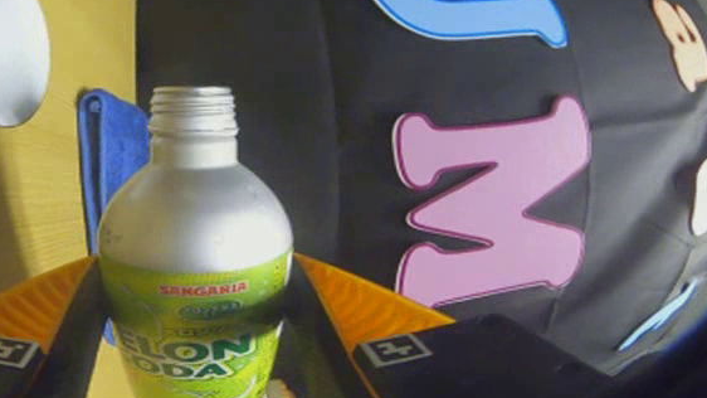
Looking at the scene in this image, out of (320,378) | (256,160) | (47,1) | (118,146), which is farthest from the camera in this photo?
(256,160)

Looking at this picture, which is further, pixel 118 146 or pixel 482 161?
pixel 482 161

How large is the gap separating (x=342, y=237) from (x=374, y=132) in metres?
0.15

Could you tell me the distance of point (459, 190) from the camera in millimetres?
508

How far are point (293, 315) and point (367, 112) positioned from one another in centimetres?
38.6

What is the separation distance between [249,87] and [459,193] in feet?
1.01

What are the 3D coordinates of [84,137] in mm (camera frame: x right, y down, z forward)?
(-226, -53, 280)

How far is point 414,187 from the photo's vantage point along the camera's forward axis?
0.50 meters

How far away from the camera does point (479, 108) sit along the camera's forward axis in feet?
1.65

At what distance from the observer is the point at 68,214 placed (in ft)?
0.86

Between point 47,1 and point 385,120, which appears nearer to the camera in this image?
point 47,1

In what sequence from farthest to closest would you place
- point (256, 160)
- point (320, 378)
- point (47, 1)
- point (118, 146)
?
point (256, 160), point (118, 146), point (47, 1), point (320, 378)

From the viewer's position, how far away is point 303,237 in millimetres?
490

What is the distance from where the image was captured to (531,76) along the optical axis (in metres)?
0.51

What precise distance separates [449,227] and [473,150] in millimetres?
111

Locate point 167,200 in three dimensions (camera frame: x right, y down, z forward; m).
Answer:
(-0.050, 0.002, 0.100)

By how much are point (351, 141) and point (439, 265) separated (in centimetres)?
21.6

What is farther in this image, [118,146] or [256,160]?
[256,160]

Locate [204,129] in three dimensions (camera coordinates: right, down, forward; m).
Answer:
(-0.041, -0.022, 0.103)

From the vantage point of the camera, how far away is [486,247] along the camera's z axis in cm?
52.4

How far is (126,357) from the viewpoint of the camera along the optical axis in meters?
0.12

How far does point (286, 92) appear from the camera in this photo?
0.47m

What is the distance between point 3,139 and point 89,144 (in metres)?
0.12
